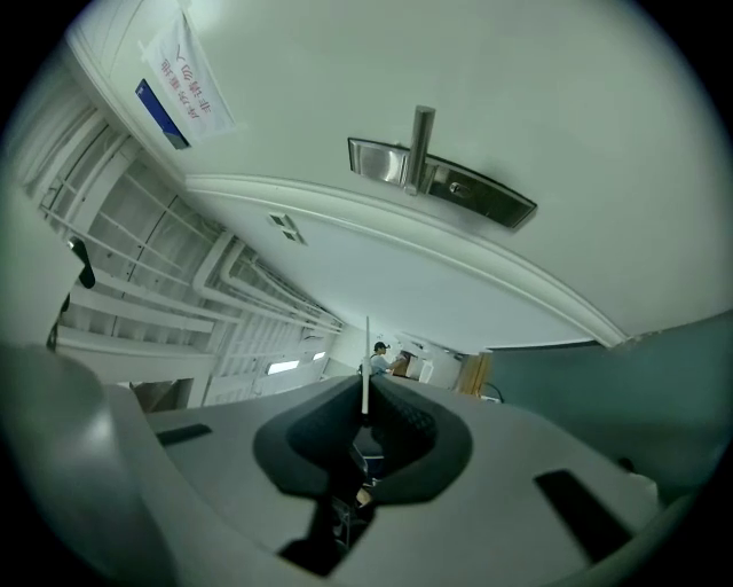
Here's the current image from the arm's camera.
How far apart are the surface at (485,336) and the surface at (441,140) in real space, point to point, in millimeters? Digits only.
1153

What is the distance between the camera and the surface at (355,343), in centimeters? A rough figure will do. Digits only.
404

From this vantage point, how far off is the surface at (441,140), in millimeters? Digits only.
181

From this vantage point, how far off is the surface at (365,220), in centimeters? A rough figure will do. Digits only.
41

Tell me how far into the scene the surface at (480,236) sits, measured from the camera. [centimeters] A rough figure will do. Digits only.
32

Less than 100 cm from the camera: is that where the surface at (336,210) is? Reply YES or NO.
YES.

